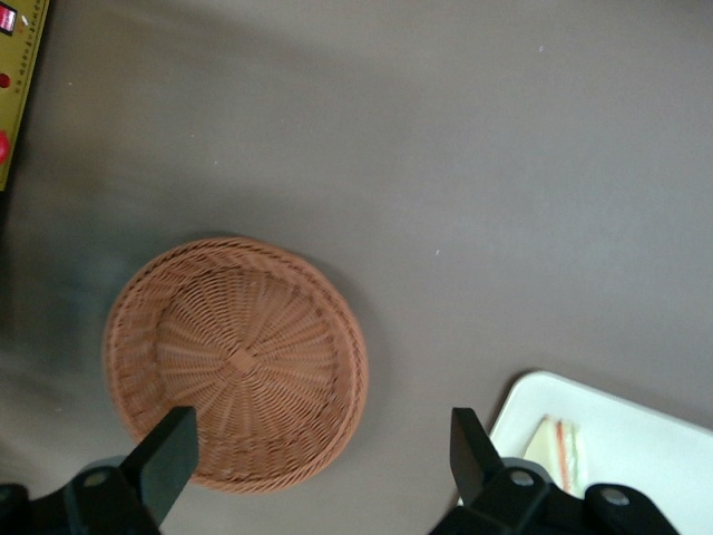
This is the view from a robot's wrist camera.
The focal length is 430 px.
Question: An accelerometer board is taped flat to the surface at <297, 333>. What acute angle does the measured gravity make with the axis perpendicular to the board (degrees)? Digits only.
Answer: 2

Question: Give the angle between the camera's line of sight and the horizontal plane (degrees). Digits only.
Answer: 80

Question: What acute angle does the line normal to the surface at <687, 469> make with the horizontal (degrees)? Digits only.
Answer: 90

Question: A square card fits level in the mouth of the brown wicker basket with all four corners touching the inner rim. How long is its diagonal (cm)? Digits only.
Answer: 27.2

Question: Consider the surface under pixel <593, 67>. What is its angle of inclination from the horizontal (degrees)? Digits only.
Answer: 0

